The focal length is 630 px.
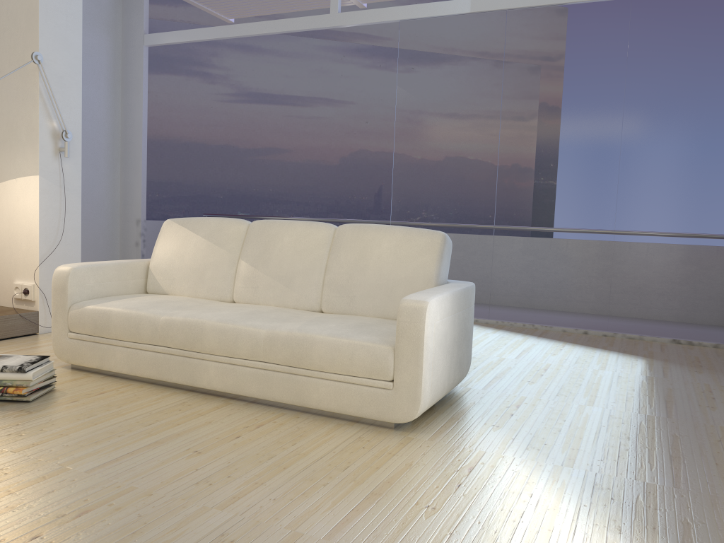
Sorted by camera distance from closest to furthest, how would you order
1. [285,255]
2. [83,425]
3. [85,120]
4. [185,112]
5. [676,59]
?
[83,425] → [285,255] → [676,59] → [85,120] → [185,112]

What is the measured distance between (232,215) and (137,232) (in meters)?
1.27

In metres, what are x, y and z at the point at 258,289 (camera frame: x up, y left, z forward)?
(-0.10, 0.58, 3.51)

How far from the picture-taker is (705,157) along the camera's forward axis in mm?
4860

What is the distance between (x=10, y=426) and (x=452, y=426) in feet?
5.91

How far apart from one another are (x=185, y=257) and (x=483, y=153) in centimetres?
297

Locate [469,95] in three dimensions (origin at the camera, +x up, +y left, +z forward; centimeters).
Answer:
(158, -96, 560)

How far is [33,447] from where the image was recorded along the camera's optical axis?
7.49 feet

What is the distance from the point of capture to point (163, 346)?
3.14 metres

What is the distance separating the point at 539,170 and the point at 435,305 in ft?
10.4

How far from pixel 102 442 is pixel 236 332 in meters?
0.78

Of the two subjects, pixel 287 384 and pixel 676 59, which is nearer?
pixel 287 384

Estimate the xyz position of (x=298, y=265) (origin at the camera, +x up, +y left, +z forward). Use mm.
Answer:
(33, 348, 3445)

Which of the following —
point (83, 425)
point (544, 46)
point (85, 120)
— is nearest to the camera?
point (83, 425)

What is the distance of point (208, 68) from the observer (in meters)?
10.5

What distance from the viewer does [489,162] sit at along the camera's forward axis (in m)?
5.56

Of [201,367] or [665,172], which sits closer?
[201,367]

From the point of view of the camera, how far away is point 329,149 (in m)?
11.2

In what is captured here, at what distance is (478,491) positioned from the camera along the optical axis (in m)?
2.07

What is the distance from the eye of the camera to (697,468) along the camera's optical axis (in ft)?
7.72

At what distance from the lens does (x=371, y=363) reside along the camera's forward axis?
2.64 meters

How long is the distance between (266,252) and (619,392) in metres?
2.09

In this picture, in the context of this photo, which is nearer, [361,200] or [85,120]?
[85,120]
